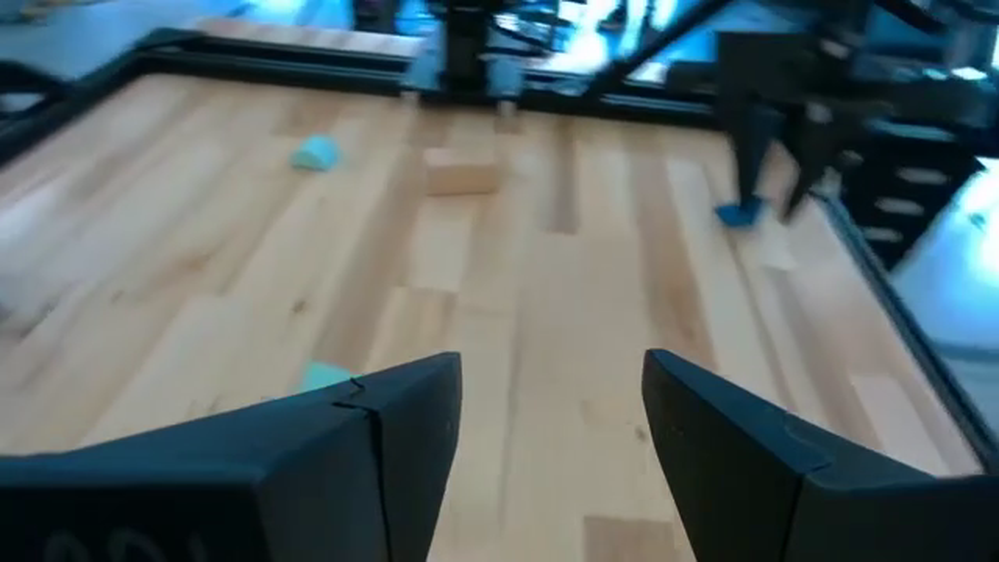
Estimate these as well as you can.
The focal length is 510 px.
Looking at the image, how far left or right of the fingertips is the tan wooden block at (462,169)?
Options: 1.9 inches to the right | 1.9 inches to the left
Answer: 1.9 inches to the left
Distance from the jaw tips to the tan wooden block at (462,169) along the approach axis?
Options: 3.6 inches | 13.6 inches | 8.7 inches | 5.6 inches
Answer: 13.6 inches
